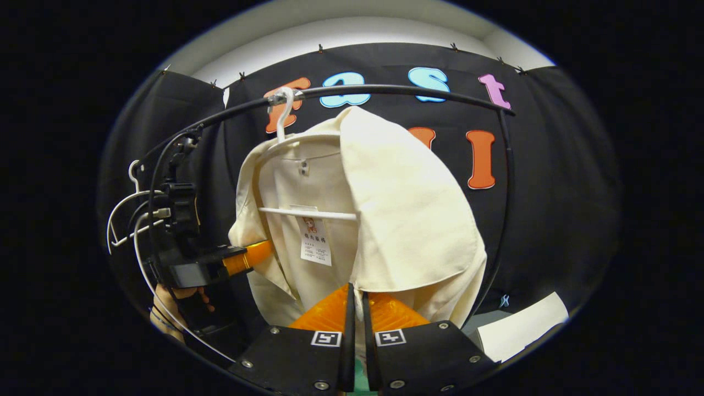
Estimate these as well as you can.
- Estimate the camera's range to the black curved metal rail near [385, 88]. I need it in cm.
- Maybe 20.2 cm.
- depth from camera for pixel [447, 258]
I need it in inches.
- Somewhere near 3.9 in.
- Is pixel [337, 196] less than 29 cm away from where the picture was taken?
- Yep
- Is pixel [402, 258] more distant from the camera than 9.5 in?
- Nope
